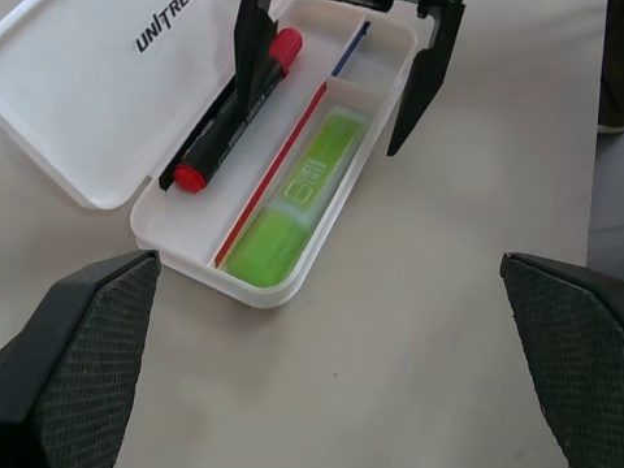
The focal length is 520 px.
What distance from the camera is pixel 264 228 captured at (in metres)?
0.267

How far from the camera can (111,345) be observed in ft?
0.256

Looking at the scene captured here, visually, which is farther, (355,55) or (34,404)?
(355,55)

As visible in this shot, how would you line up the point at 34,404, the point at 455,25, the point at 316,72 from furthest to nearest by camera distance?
the point at 316,72 > the point at 455,25 > the point at 34,404

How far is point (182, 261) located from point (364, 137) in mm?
122

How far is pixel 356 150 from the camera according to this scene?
0.288m

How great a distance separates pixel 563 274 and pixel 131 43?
0.780 feet

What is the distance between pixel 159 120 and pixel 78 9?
0.220ft

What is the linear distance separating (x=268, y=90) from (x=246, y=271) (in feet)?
0.391

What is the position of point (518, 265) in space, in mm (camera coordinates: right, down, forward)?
(39, 6, 98)

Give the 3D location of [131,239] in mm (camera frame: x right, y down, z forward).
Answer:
(-104, 3, 294)

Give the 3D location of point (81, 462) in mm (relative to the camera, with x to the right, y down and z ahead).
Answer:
(-31, 30, 67)

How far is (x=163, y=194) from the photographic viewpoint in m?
0.286

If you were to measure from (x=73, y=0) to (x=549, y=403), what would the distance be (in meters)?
0.238

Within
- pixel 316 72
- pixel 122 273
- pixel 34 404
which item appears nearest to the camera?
pixel 34 404

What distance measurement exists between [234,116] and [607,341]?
9.49 inches

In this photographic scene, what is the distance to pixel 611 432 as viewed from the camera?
2.78 inches

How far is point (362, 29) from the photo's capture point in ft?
1.109

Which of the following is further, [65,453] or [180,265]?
[180,265]

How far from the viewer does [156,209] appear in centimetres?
28.3

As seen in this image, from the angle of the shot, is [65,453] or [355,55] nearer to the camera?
[65,453]

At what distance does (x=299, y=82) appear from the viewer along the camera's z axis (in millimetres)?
330

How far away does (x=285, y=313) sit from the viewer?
26.5 cm
